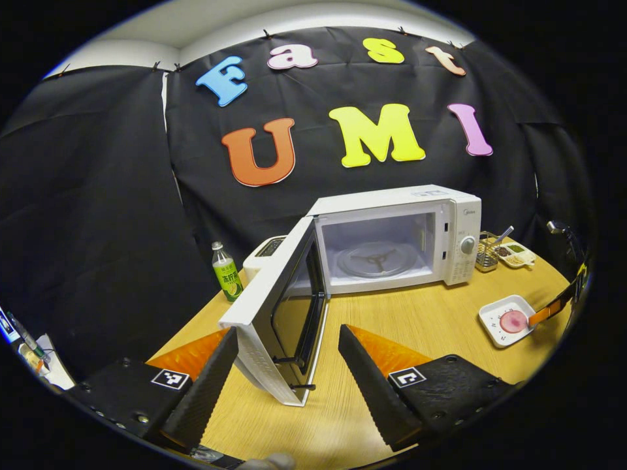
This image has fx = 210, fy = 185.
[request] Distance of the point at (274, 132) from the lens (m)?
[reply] 0.688 m
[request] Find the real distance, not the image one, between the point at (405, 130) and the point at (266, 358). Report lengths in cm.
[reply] 86.6 cm
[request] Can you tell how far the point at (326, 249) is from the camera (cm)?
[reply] 46.2 cm
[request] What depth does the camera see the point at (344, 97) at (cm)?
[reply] 64.1 cm
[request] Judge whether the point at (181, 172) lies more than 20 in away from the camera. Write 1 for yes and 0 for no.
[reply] 1
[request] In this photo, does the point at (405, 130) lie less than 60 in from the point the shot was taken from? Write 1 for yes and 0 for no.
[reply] 1
